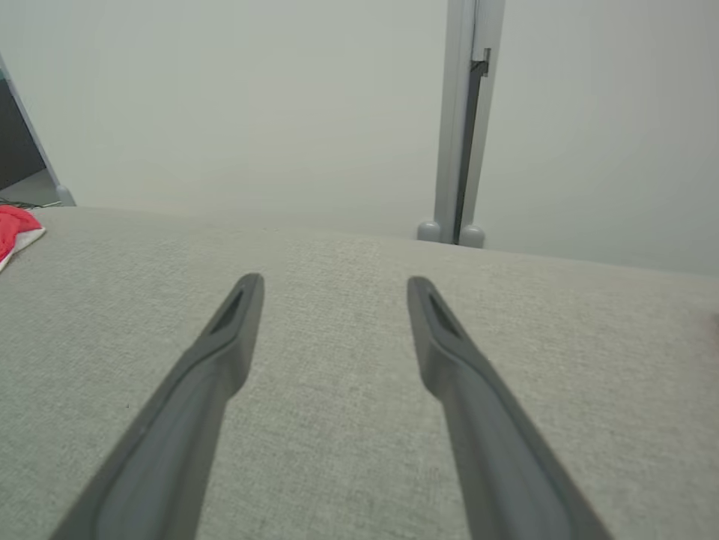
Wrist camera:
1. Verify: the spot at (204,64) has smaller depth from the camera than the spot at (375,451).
nope
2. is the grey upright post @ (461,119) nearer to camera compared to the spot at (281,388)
nope
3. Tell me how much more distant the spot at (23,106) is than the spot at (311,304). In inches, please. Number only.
21.1
